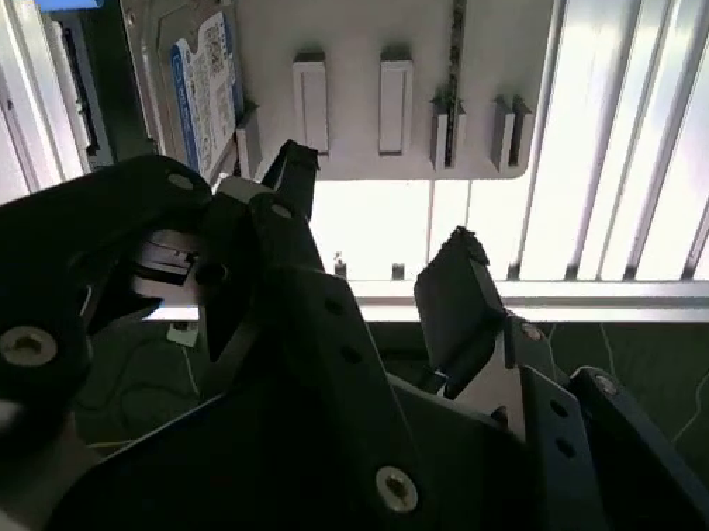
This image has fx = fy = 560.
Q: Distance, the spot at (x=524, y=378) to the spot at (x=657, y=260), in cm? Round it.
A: Roughly 33 centimeters
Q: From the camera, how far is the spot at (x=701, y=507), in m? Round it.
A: Roughly 0.09 meters
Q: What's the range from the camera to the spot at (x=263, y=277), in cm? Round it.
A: Roughly 10 centimeters
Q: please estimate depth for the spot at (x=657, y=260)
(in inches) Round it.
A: Roughly 15 inches
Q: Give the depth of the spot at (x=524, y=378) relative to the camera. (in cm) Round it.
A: Roughly 10 centimeters
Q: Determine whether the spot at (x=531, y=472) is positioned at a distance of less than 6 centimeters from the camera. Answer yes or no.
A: No
